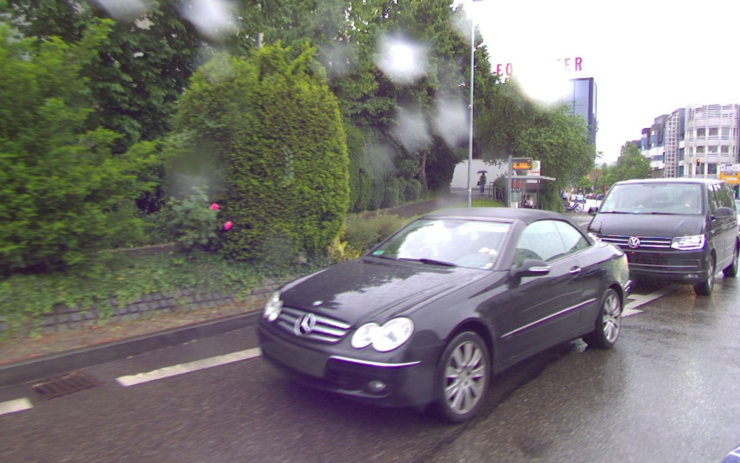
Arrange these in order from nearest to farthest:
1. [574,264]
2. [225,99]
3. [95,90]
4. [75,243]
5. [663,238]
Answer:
[574,264], [75,243], [225,99], [663,238], [95,90]

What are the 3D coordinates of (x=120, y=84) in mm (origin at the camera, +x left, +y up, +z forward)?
(5827, 3297, 11595)

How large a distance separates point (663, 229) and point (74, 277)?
28.2ft

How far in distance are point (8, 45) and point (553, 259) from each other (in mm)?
6137

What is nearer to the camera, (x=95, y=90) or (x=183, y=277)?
(x=183, y=277)

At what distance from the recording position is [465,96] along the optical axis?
33.2 m

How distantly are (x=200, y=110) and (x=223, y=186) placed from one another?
3.95 feet

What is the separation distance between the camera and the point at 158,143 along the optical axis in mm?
6994

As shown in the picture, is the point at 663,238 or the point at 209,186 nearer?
the point at 209,186

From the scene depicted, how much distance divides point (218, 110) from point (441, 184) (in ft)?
112

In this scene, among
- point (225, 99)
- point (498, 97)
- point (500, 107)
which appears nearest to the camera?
point (225, 99)

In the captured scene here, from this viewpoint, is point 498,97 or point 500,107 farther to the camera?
point 500,107

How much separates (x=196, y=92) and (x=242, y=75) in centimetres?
84

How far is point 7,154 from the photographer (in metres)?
5.28

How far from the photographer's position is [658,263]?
347 inches

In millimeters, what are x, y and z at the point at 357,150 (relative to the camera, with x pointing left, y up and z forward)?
(586, 3525, 23211)

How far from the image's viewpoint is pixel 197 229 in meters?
6.74

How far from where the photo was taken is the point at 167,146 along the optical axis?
650 cm

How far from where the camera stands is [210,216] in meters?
6.51

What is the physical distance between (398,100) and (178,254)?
22.5m

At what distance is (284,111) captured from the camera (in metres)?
7.55

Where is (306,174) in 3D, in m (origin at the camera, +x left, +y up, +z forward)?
(0.97, 0.84, 7.88)

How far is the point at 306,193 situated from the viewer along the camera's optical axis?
7.86 meters
